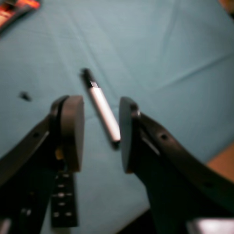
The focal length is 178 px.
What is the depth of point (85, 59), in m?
0.36
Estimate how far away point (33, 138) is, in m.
0.08
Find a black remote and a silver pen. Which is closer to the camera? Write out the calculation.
Black remote: pixel (62, 202), depth ≈ 23.5 cm
Silver pen: pixel (102, 113), depth ≈ 31.9 cm
Comparison: 23.5 < 31.9
Closer: black remote
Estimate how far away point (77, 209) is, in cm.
23.3
